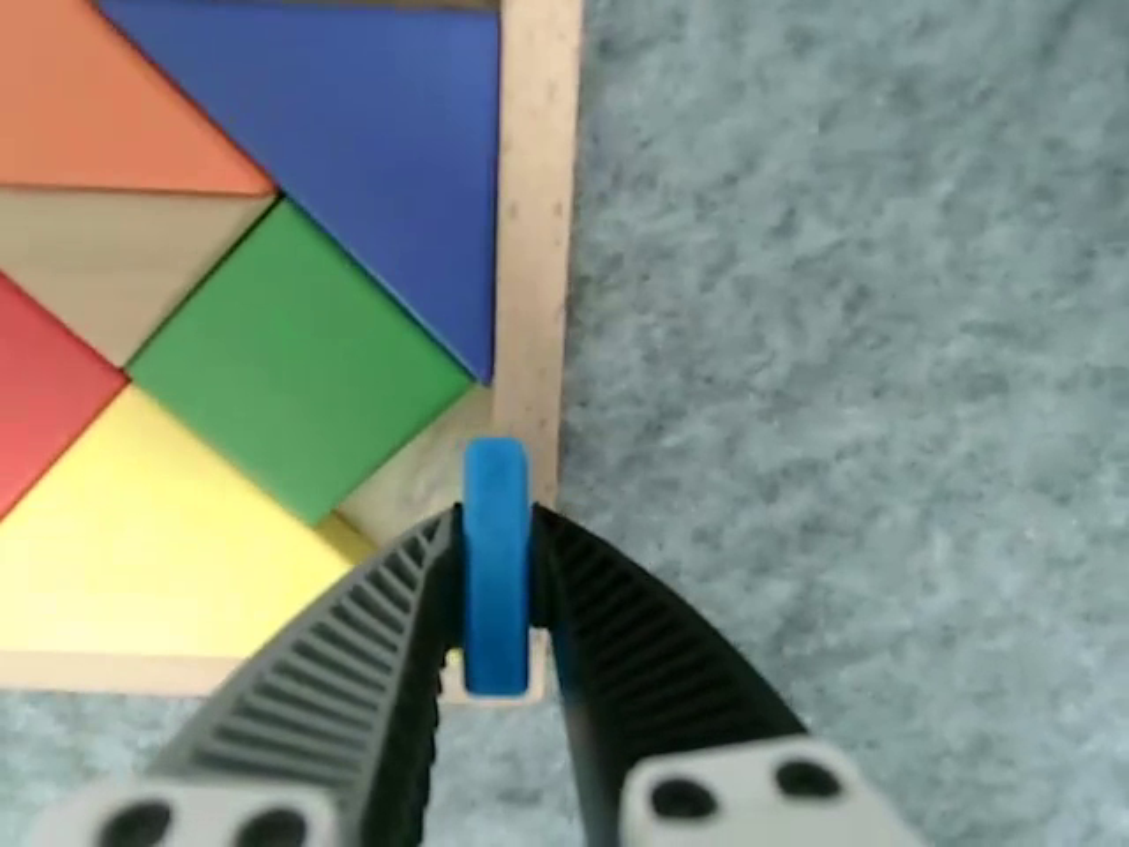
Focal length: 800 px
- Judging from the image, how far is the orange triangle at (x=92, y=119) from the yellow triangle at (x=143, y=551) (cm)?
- approx. 6.3 centimetres
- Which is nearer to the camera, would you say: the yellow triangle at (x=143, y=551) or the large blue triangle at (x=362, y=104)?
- the large blue triangle
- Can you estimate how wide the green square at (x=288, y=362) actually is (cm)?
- approx. 3.4 centimetres
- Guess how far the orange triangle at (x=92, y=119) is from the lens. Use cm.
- approx. 9.8 centimetres
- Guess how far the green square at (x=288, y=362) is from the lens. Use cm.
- approx. 11.1 centimetres
